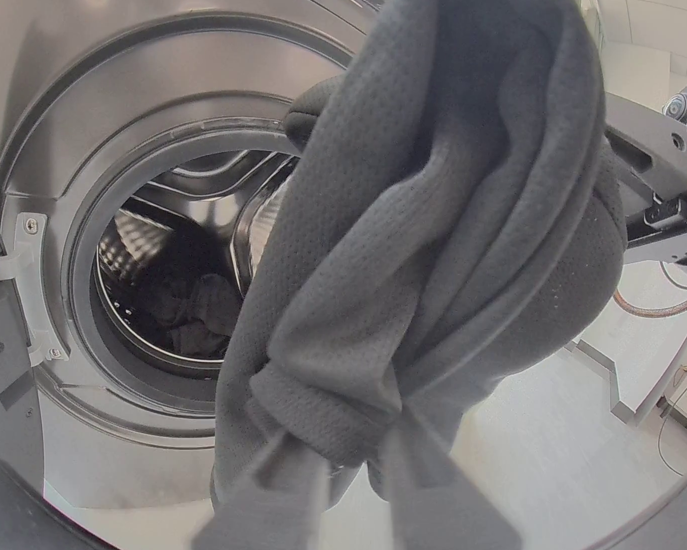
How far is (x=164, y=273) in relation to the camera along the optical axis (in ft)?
1.161

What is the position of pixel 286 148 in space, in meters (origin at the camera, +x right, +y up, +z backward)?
(-0.043, 0.094, -0.179)

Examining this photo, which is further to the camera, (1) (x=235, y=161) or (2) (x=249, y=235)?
(2) (x=249, y=235)

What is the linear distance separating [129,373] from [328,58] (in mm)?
324

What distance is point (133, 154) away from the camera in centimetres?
12.6

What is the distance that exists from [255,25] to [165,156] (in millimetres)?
103

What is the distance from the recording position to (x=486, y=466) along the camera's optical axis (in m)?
0.631

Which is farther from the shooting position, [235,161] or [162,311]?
[235,161]

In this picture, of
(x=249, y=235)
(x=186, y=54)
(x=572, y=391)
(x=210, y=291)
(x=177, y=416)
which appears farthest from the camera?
(x=572, y=391)

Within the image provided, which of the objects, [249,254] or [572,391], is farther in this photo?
[572,391]

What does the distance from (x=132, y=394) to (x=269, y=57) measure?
0.319 metres

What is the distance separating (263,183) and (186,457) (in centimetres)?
45.7

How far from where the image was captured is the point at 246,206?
0.452 m

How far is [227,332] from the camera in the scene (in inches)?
13.87

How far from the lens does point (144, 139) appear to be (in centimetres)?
12.6

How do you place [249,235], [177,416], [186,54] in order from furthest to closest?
[249,235] > [177,416] > [186,54]

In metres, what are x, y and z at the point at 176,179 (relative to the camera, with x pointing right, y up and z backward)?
(-0.277, 0.153, -0.368)

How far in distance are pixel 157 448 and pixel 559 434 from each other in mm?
1363

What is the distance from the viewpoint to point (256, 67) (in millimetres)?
137

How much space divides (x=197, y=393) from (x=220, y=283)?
0.163m

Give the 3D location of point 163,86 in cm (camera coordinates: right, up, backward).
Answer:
(-11.1, 11.3, -11.5)

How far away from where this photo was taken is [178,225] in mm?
402

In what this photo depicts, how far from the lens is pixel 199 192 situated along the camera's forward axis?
15.62 inches
